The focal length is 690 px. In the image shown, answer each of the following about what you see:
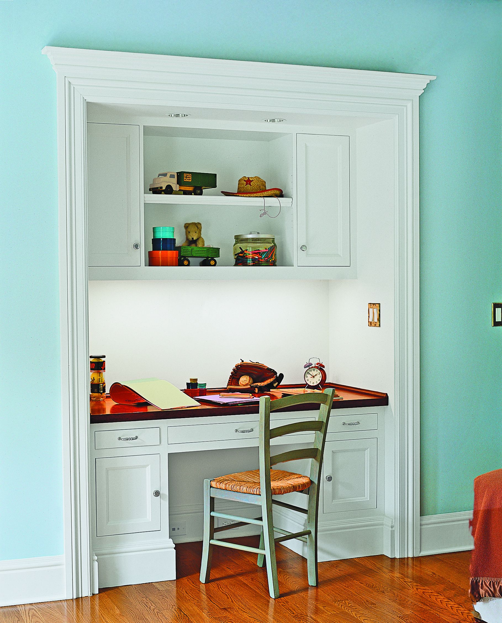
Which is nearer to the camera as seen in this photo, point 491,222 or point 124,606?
point 124,606

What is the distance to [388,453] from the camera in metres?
3.63

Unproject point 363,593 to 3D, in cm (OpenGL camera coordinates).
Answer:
(51, -127, -311)

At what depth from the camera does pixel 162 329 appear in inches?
152

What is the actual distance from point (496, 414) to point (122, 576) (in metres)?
2.12

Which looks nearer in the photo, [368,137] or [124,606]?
[124,606]

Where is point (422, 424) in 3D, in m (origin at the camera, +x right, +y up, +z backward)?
(0.90, -0.59, -3.63)

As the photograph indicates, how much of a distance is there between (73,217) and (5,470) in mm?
1159

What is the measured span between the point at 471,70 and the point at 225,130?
1344mm

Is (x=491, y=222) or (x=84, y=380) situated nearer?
(x=84, y=380)

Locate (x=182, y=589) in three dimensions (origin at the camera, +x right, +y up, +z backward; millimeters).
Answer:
(-313, -1270, -3168)

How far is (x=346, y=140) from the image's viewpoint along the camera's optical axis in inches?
149

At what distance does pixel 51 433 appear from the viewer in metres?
3.11

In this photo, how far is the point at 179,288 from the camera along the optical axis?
3.88 m

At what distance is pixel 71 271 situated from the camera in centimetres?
309

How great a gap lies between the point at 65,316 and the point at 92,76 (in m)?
1.07

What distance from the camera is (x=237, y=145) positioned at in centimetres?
396

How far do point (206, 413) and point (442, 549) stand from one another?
1482 mm

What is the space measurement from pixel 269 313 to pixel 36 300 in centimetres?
145

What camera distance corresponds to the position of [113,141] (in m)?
3.42

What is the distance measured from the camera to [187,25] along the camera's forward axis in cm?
325
